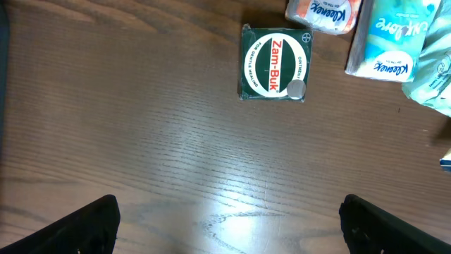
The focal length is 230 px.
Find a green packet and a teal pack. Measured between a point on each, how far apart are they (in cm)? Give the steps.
Green packet: at (276, 53), depth: about 20.0 cm
Teal pack: at (428, 90), depth: about 19.9 cm
Gap across the image: about 13.8 cm
Depth gap = 20.0 - 19.9 = 0.1 cm
Straight-line distance = sqrt(gap across the image^2 + depth gap^2) = sqrt(13.8^2 + 0.1^2) = 13.8 cm
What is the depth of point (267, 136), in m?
0.245
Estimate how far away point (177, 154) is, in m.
0.254
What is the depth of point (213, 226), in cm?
27.9
